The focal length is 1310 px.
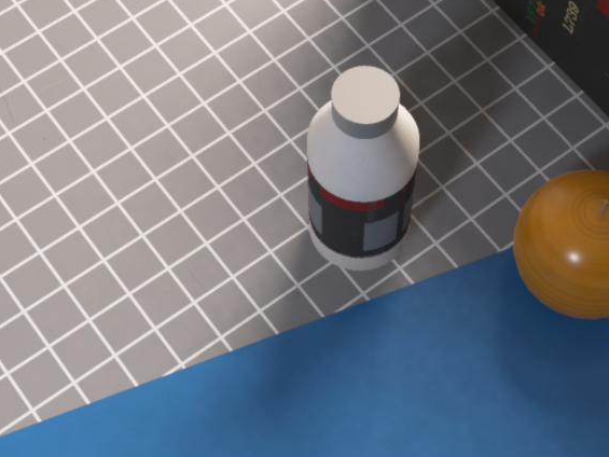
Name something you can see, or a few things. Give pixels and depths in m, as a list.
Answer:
- bottle (361,170): 0.589 m

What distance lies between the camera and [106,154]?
0.71 meters

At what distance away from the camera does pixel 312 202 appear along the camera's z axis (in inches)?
25.22

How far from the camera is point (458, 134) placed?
70.9 centimetres

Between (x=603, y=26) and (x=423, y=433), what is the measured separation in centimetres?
22.6

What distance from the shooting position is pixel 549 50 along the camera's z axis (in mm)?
725

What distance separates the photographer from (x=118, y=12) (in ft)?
2.46

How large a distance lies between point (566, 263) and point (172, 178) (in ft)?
0.71

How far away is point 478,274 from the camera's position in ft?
2.20

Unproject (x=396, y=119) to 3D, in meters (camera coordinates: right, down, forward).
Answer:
(0.041, -0.048, 0.579)

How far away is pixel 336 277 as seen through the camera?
0.67 metres

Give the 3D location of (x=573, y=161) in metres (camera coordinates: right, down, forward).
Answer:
(0.145, -0.036, 0.700)

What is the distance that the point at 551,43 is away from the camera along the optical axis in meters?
0.72
